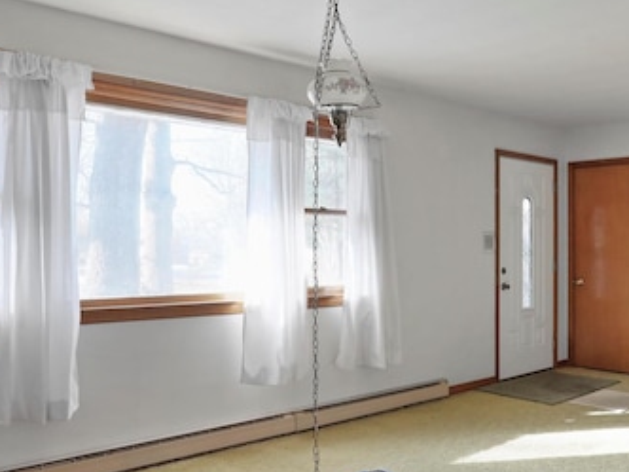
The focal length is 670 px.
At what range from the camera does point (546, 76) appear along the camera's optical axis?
194 inches

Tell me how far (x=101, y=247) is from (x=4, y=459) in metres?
1.24

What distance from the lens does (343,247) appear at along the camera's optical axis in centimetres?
513

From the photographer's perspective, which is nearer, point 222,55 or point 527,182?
point 222,55

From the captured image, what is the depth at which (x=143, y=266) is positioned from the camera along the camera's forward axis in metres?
4.29

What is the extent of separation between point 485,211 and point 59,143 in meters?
3.86

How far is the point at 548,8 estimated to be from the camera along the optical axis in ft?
11.5

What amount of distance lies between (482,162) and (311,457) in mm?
3282

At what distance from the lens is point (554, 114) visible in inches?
249

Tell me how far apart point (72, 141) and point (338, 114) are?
167cm

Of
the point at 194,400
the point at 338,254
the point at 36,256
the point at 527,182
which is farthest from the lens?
the point at 527,182

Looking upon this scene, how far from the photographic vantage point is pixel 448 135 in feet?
19.3

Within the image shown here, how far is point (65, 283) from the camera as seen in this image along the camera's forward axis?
3792mm

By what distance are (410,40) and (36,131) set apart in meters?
2.22

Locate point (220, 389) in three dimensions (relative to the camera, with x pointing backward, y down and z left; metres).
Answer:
(-4.49, 1.01, 0.60)

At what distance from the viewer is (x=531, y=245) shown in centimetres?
667

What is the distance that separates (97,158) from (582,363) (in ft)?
17.3

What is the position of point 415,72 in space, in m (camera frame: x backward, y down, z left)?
(-4.97, -1.23, -0.77)

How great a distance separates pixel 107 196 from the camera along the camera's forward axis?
417cm

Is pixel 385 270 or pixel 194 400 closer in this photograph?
pixel 194 400

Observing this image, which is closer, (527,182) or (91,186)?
(91,186)

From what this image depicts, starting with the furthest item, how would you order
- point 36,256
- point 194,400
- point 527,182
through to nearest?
point 527,182, point 194,400, point 36,256

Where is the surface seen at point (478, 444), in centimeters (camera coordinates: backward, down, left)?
(-439, 141, -111)
